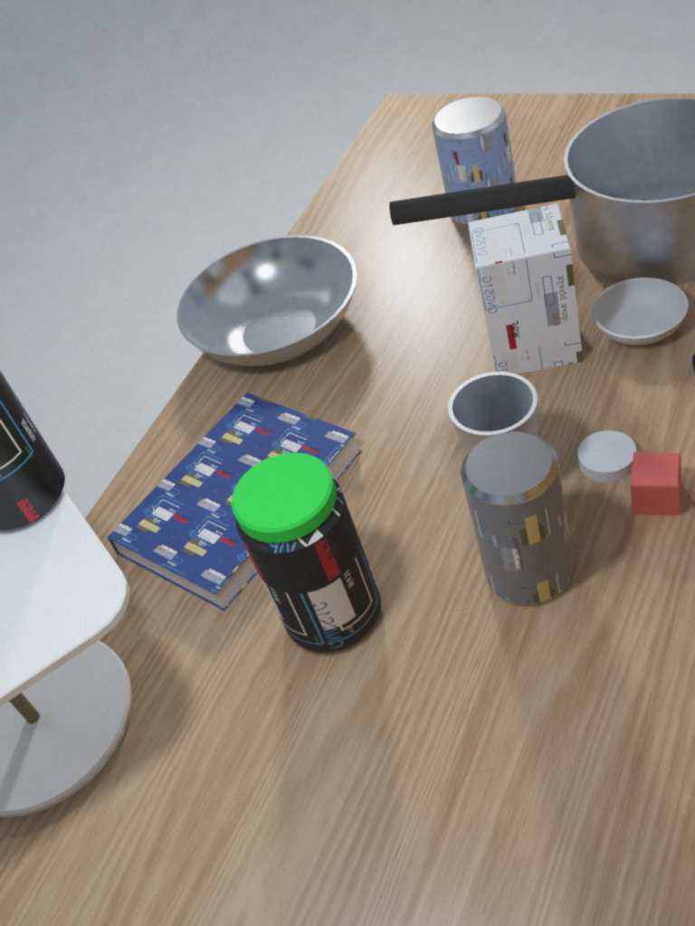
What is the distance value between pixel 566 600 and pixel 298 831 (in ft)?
0.82

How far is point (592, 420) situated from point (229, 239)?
184.9 centimetres

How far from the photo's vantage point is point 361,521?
34.92 inches

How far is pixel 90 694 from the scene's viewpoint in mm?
823

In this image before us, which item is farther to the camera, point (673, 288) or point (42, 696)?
point (673, 288)

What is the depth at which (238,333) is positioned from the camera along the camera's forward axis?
1.09 m

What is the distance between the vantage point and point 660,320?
95.9 cm

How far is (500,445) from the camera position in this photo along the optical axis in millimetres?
739

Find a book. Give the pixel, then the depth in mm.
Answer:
(202,487), 924 mm

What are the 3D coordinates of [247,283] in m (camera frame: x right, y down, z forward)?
(-0.104, -0.186, 1.118)

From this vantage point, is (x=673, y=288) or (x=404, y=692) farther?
(x=673, y=288)

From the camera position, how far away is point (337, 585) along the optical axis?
0.75 meters

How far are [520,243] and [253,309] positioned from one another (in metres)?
0.33

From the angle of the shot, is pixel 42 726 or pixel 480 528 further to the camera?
pixel 42 726

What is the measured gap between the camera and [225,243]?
2.60 meters

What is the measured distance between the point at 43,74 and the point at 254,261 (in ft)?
9.22

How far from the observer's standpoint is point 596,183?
3.536ft

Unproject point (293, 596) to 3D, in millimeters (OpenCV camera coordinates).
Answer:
(-37, 93, 751)
